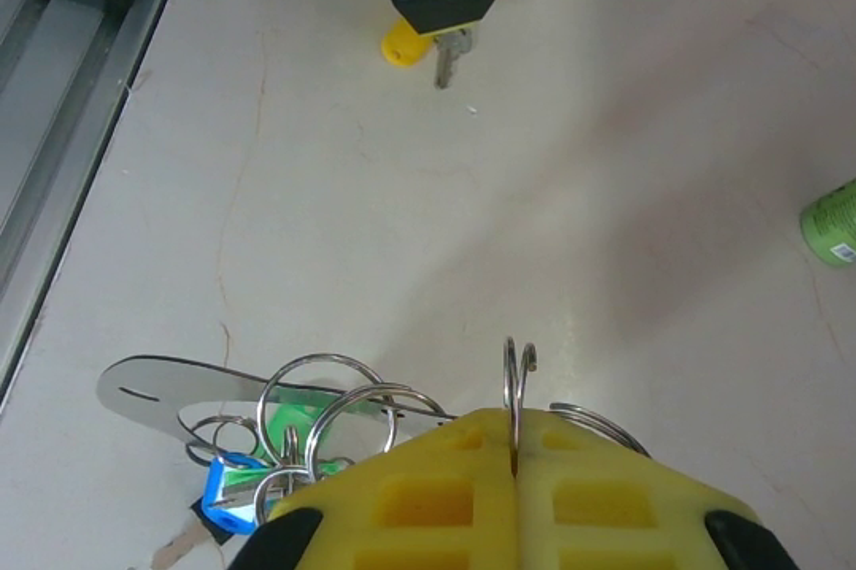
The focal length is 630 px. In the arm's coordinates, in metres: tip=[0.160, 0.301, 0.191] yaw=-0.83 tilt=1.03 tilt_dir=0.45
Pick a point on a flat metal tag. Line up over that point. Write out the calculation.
Flat metal tag: pixel (159, 389)
Spot straight below the gripper: (311, 510)
Error right in the image ≈ -0.061 m
Error up in the image ≈ 0.037 m
Image right, in the arm's axes = (cos(yaw), sin(yaw)) = (cos(-0.83), sin(-0.83)) = (0.675, -0.738)
Image up, in the arm's axes = (-sin(yaw), cos(yaw)) = (0.738, 0.675)
Move = error right · image right + error up · image up = -0.061 · (0.675, -0.738) + 0.037 · (0.738, 0.675) = (-0.014, 0.070) m
Goal = tip + move = (0.160, 0.301) + (-0.014, 0.070) = (0.146, 0.371) m
Length of the move = √((-0.014)² + 0.070²) = 0.071 m
Lined up before the move (within 0.02 m)? 0.071 ≥ 0.02, so no
